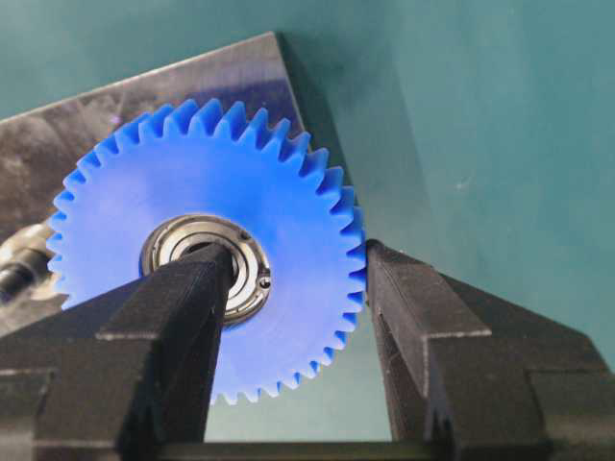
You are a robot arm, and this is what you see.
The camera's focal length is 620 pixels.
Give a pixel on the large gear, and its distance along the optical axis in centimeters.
(x=298, y=230), 15.2 centimeters
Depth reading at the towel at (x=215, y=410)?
no towel in this image
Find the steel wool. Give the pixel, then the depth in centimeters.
no steel wool in this image
